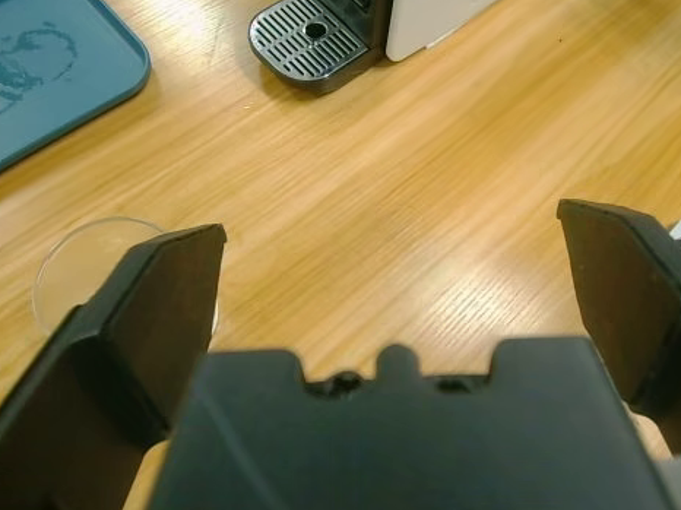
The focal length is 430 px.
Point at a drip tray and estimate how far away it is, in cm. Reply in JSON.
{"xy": [298, 38], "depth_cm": 35.7}
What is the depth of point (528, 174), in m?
0.376
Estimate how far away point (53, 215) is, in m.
0.307
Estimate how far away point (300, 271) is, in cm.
31.8
